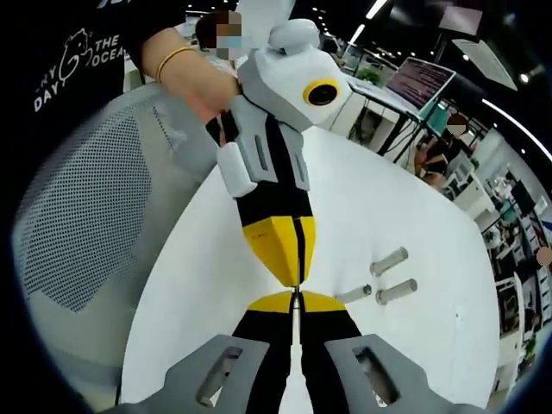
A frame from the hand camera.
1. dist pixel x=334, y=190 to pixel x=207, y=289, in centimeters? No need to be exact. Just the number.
27
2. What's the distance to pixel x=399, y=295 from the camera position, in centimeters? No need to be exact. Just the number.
19
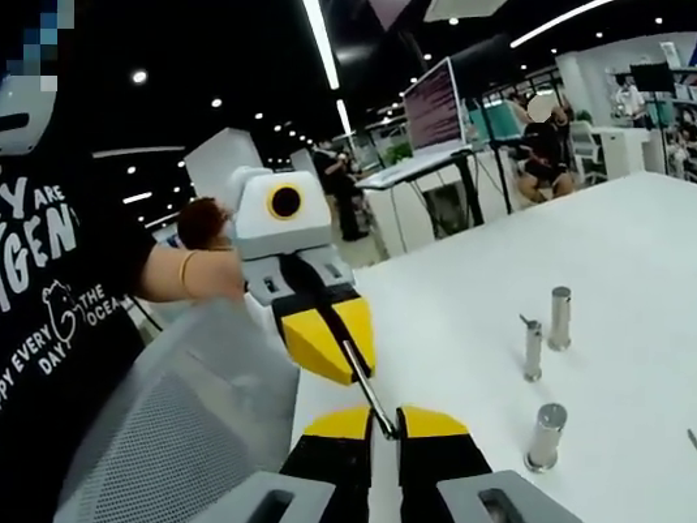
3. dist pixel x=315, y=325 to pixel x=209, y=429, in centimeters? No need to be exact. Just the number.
21
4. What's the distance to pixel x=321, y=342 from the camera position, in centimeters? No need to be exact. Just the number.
13
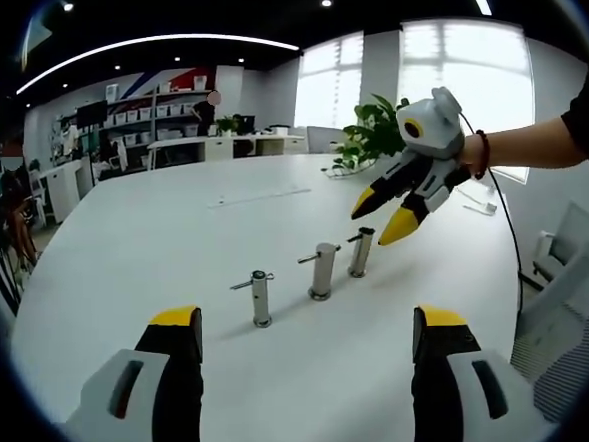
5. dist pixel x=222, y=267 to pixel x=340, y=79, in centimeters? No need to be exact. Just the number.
388
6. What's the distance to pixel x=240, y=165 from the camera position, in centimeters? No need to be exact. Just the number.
88
